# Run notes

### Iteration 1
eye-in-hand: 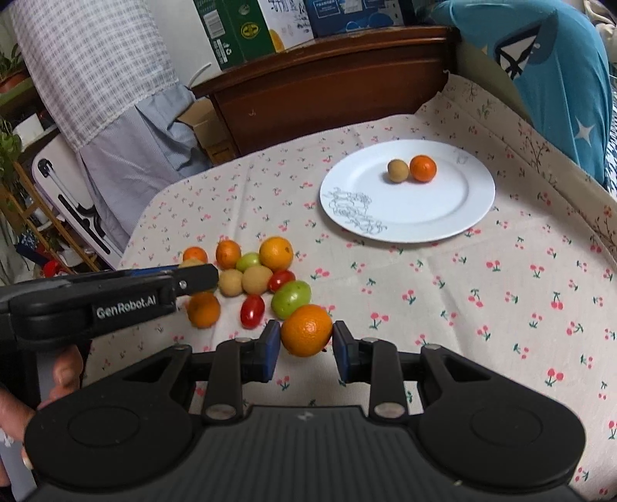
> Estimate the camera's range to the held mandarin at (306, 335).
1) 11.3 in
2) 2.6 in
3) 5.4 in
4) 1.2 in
3

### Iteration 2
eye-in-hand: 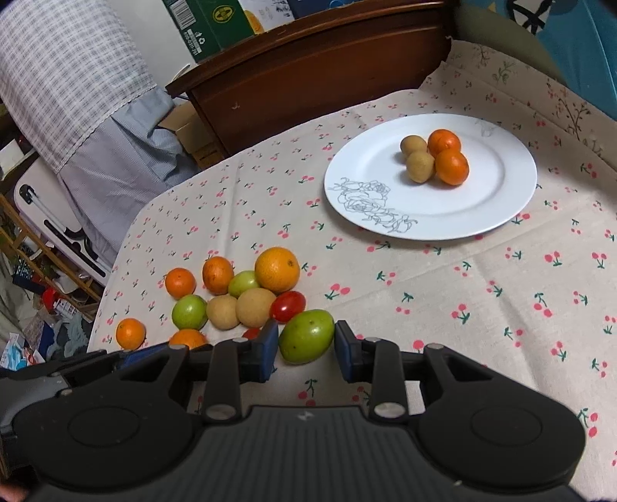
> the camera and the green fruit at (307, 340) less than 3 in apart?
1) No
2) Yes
1
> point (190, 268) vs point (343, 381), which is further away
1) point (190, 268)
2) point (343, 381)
1
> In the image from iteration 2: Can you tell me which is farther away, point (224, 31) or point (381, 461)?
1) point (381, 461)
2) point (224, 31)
2
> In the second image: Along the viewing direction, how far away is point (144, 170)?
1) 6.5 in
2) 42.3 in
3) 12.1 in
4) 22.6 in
4

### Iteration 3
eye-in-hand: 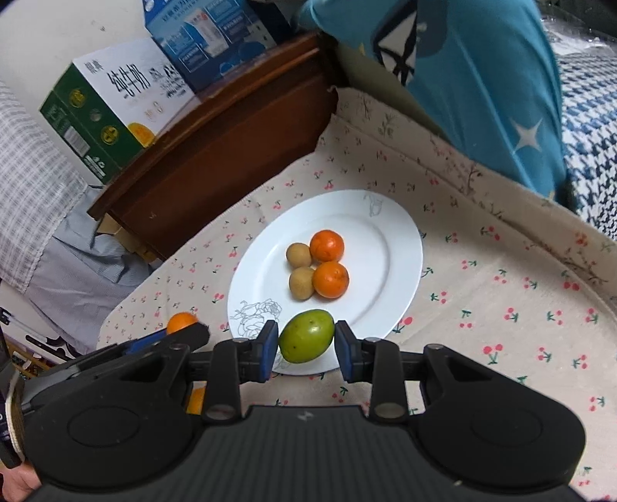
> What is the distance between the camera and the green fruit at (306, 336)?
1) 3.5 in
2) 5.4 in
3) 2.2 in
2
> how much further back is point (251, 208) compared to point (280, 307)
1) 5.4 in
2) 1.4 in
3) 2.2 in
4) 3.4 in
1
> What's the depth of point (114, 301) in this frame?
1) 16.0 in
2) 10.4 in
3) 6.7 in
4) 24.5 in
4

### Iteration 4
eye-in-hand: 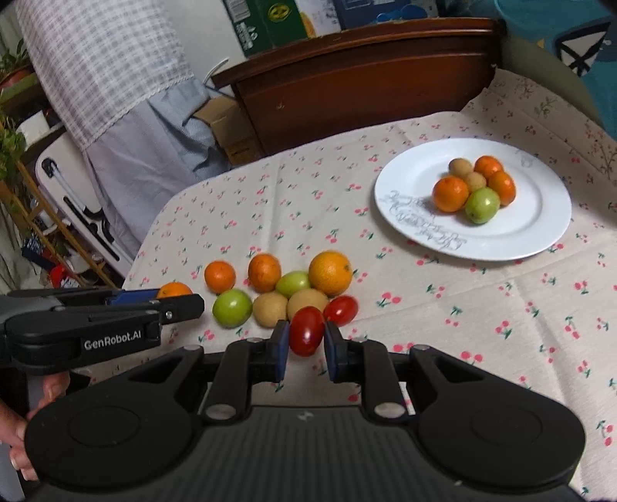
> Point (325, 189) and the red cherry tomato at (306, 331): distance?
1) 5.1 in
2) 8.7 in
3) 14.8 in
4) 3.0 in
2
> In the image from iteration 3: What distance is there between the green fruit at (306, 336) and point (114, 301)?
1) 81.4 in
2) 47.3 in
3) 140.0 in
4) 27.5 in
4
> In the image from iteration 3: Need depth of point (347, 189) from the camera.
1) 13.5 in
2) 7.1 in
1
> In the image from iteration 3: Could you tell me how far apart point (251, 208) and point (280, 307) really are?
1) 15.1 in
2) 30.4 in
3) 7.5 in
3
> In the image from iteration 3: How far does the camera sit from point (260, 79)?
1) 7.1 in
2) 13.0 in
2
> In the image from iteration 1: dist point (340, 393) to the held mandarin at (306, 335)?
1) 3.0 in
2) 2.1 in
1
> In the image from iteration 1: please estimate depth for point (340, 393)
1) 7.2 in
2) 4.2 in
1
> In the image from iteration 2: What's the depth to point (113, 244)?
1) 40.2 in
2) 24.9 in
2
